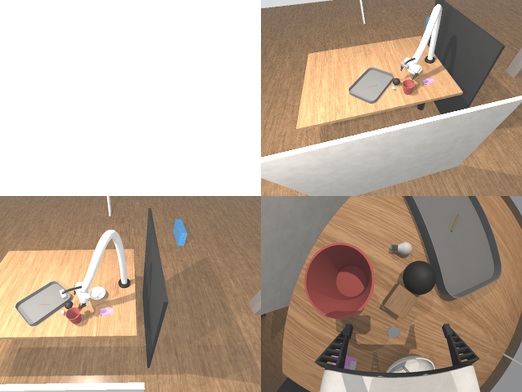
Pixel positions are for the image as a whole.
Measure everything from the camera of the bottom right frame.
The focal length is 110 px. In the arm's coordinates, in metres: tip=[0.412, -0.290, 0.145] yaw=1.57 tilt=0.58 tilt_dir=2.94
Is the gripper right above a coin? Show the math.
Coin: at (393, 332)
Where the gripper would land: (389, 310)
Offset right in the image: about 0.008 m
Offset up in the image: about -0.045 m
Image right, in the arm's axes = (cos(yaw), sin(yaw)) = (cos(1.57), sin(1.57)) = (0.001, 1.000)
Image up, in the arm's axes = (-sin(yaw), cos(yaw)) = (-1.000, 0.001)
Move = offset right * image right + offset up * image up = 0.008 * (0.001, 1.000) + (-0.045) * (-1.000, 0.001) = (0.045, 0.008) m
Goal = tip + move = (0.412, -0.290) + (0.045, 0.008) = (0.457, -0.282) m
Length of the move = sqrt(0.045^2 + 0.008^2) = 0.046 m
Lined up (within 0.02 m)? 0.046 >= 0.02, so no
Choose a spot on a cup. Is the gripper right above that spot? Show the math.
Cup: at (339, 280)
Where the gripper would land: (389, 310)
Offset right in the image: about -0.092 m
Offset up in the image: about 0.054 m
Image right, in the arm's axes = (cos(yaw), sin(yaw)) = (cos(1.57), sin(1.57)) = (0.001, 1.000)
Image up, in the arm's axes = (-sin(yaw), cos(yaw)) = (-1.000, 0.001)
Move = offset right * image right + offset up * image up = -0.092 * (0.001, 1.000) + 0.054 * (-1.000, 0.001) = (-0.054, -0.092) m
Goal = tip + move = (0.412, -0.290) + (-0.054, -0.092) = (0.358, -0.382) m
Length of the move = sqrt((-0.054)^2 + (-0.092)^2) = 0.107 m
Lined up (within 0.02 m)? 0.107 >= 0.02, so no
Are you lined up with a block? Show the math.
Block: at (399, 301)
Where the gripper would land: (389, 310)
Offset right in the image: about 0.011 m
Offset up in the image: about 0.022 m
Image right, in the arm's axes = (cos(yaw), sin(yaw)) = (cos(1.57), sin(1.57)) = (0.001, 1.000)
Image up, in the arm's axes = (-sin(yaw), cos(yaw)) = (-1.000, 0.001)
Move = offset right * image right + offset up * image up = 0.011 * (0.001, 1.000) + 0.022 * (-1.000, 0.001) = (-0.022, 0.011) m
Goal = tip + move = (0.412, -0.290) + (-0.022, 0.011) = (0.390, -0.279) m
Length of the move = sqrt((-0.022)^2 + 0.011^2) = 0.025 m
Lined up (within 0.02 m)? 0.025 >= 0.02, so no
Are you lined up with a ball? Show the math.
Ball: at (419, 277)
Where the gripper would land: (389, 310)
Offset right in the image: about 0.035 m
Offset up in the image: about 0.058 m
Image right, in the arm's axes = (cos(yaw), sin(yaw)) = (cos(1.57), sin(1.57)) = (0.001, 1.000)
Image up, in the arm's axes = (-sin(yaw), cos(yaw)) = (-1.000, 0.001)
Move = offset right * image right + offset up * image up = 0.035 * (0.001, 1.000) + 0.058 * (-1.000, 0.001) = (-0.058, 0.035) m
Goal = tip + move = (0.412, -0.290) + (-0.058, 0.035) = (0.354, -0.255) m
Length of the move = sqrt((-0.058)^2 + 0.035^2) = 0.068 m
Lined up (within 0.02 m)? 0.068 >= 0.02, so no
